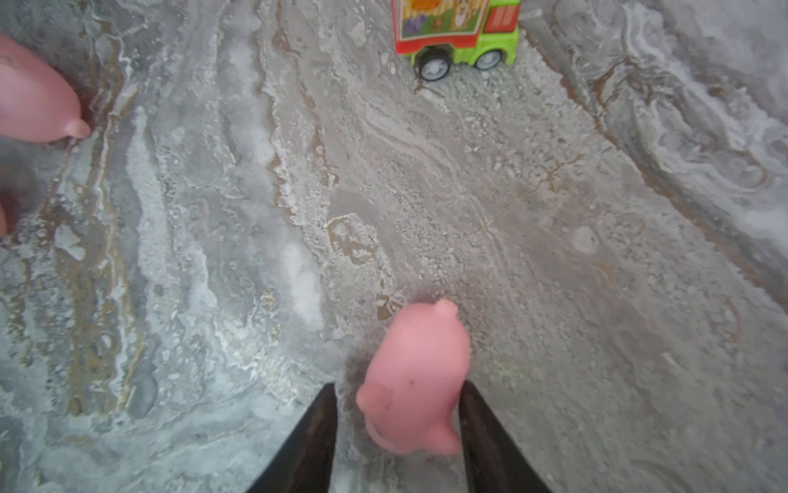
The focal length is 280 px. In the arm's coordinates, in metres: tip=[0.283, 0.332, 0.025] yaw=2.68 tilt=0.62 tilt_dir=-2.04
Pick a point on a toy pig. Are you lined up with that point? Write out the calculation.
Toy pig: at (408, 392)
Spot straight below the gripper: (396, 400)
Error right in the picture ≈ 0.004 m
Error up in the picture ≈ 0.006 m
Picture right, in the arm's axes = (cos(yaw), sin(yaw)) = (cos(2.68), sin(2.68)) = (-0.895, 0.445)
Picture up, in the arm's axes = (-sin(yaw), cos(yaw)) = (-0.445, -0.895)
Move = error right × picture right + error up × picture up = 0.004 × (-0.895, 0.445) + 0.006 × (-0.445, -0.895) = (-0.006, -0.004) m
Target = tip + move = (0.283, 0.332) + (-0.006, -0.004) = (0.277, 0.328) m
Distance to move = √((-0.006)² + (-0.004)²) = 0.007 m
Lined up (within 0.02 m)? 0.007 < 0.02, so yes
